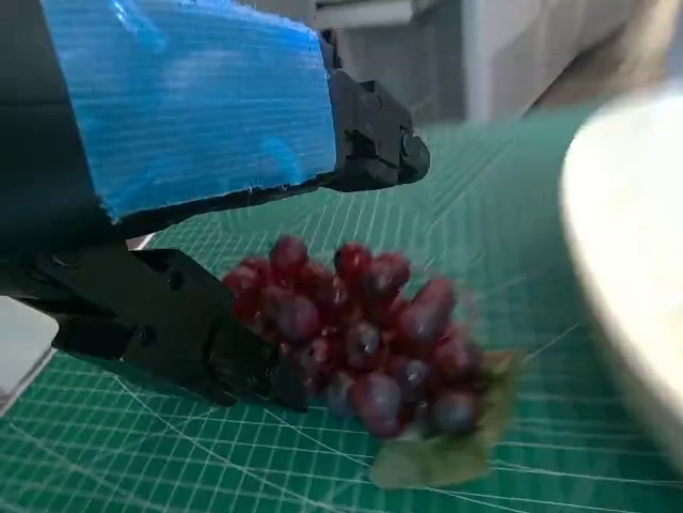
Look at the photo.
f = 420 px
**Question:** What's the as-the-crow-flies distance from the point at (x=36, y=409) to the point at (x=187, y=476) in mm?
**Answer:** The point at (x=187, y=476) lies at a distance from the point at (x=36, y=409) of about 105 mm.

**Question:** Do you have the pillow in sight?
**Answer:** No

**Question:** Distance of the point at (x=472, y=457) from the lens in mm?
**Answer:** The point at (x=472, y=457) appears at a camera distance of 145 mm.

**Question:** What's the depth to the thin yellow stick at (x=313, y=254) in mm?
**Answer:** No thin yellow stick in view, so I can't say.

